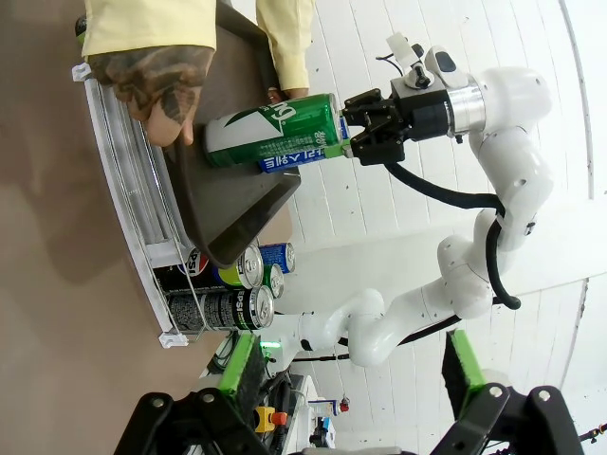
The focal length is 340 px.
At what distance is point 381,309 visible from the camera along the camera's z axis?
0.943 metres

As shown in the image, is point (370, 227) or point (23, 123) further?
point (370, 227)

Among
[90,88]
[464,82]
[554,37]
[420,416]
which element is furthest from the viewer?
[420,416]

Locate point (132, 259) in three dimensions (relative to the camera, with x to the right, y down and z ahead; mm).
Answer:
(-213, 37, 396)

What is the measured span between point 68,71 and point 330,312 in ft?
2.797

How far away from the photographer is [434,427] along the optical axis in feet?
7.312

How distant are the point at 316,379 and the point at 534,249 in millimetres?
1691

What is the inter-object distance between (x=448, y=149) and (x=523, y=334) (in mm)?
1348

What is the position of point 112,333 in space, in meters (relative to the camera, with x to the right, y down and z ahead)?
(-0.218, 0.119, 0.341)

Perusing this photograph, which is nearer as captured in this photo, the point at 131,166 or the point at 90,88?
the point at 90,88

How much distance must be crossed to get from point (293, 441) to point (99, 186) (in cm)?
98.0

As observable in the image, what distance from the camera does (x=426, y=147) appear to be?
1.732 meters

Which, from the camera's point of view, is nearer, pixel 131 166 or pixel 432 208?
pixel 131 166

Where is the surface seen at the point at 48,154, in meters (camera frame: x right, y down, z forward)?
(-0.262, -0.078, 0.282)

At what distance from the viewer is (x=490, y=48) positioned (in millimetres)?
1489

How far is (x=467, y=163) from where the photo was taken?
170.3 cm

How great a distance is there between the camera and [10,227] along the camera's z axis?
0.760 feet

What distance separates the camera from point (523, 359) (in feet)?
6.418

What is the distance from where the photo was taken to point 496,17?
1.418 m

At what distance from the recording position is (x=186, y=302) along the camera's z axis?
41.7cm

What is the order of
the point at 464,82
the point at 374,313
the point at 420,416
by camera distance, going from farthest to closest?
the point at 420,416 > the point at 374,313 > the point at 464,82

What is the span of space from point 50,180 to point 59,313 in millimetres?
134

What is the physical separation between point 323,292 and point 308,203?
553 millimetres
